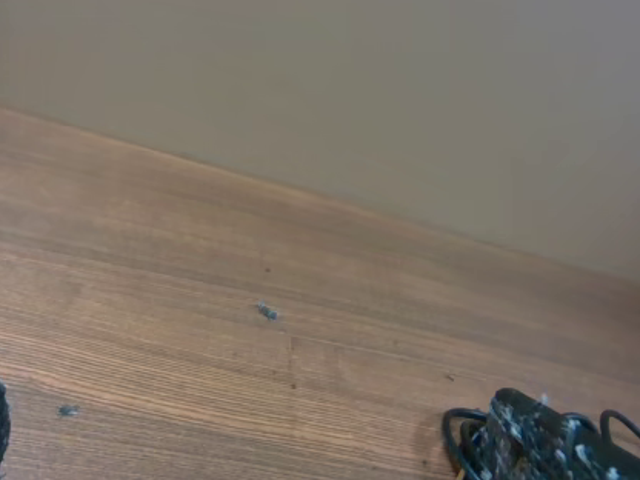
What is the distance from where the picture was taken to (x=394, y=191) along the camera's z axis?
66.3cm

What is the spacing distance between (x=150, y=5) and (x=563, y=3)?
0.447m

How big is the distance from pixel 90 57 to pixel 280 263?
325mm

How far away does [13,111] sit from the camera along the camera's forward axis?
54.3 centimetres

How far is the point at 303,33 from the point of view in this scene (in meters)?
0.550

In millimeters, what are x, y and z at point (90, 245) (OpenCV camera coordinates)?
(-190, 5, 392)

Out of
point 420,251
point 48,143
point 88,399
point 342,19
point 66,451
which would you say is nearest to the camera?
point 66,451

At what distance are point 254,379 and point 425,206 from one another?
1.337 ft

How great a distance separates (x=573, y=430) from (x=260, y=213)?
19.02 inches

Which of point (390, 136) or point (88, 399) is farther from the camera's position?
point (390, 136)

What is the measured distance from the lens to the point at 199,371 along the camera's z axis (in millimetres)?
326

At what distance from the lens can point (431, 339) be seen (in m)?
0.463

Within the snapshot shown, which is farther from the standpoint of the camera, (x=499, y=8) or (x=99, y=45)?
(x=499, y=8)

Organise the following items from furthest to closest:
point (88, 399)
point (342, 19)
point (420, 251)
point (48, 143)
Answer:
point (420, 251) > point (342, 19) > point (48, 143) > point (88, 399)

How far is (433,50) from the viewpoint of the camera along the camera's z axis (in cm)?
57.7

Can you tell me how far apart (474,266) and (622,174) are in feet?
0.769

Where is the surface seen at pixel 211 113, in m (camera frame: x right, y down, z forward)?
(-0.130, -0.152, 0.583)

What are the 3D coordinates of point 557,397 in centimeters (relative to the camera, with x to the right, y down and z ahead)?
(20.3, 13.6, 46.1)

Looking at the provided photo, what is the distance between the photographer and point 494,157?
25.68 inches

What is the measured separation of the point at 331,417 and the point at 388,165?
379 millimetres

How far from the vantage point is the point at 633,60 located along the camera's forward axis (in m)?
0.609

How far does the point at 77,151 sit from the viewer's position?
51.7 cm

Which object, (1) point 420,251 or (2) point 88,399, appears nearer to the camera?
(2) point 88,399
